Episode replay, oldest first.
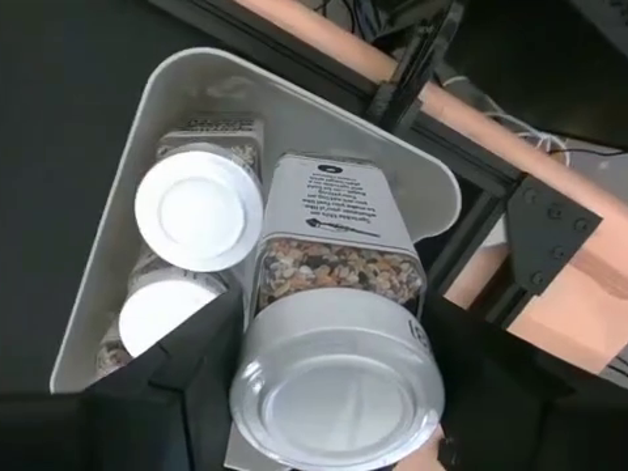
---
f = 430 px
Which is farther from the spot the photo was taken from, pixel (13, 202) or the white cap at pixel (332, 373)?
pixel (13, 202)
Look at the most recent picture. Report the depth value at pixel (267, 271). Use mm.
100 mm
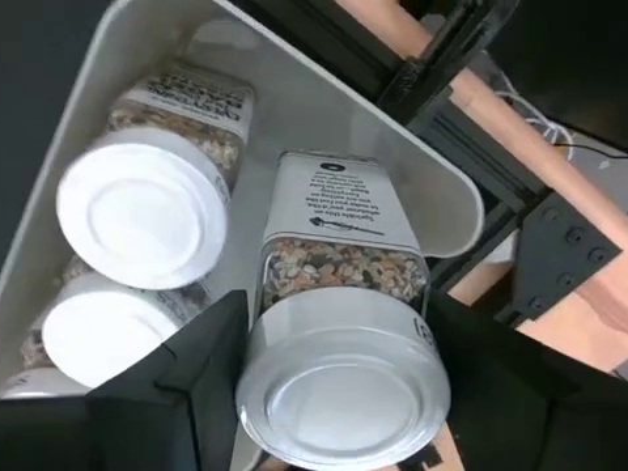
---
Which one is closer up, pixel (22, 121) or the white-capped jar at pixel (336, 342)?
the white-capped jar at pixel (336, 342)
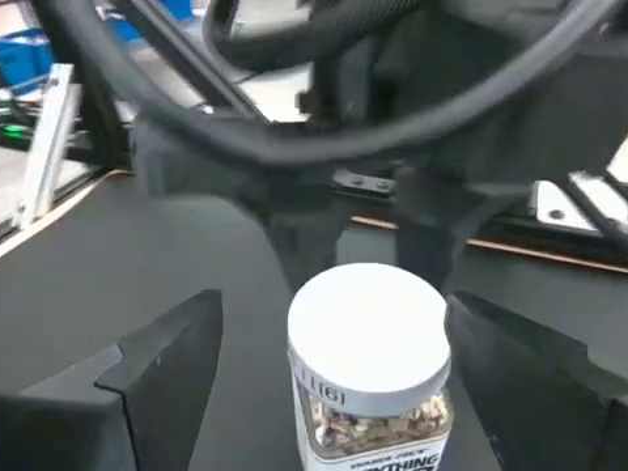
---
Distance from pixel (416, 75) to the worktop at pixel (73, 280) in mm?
274 mm
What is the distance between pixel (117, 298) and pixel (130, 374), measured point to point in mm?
238 mm
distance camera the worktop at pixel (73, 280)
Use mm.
293 mm
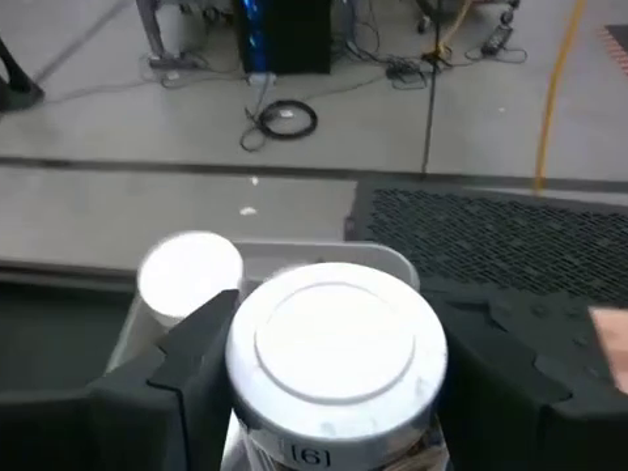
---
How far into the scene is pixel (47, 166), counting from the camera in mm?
1798 mm
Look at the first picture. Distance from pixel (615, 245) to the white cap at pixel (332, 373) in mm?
294 mm
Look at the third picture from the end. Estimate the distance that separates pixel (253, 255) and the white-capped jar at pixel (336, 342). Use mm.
164 mm
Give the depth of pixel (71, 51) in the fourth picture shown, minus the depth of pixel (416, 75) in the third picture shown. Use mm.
2449 mm
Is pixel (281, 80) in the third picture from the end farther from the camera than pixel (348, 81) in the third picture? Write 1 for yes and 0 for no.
1
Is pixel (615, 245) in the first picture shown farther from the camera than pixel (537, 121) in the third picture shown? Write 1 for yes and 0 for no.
1
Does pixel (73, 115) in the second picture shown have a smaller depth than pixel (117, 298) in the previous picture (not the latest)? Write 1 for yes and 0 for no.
1
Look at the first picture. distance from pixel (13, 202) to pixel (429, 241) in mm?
257 mm
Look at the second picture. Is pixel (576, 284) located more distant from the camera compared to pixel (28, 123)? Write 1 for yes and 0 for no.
1
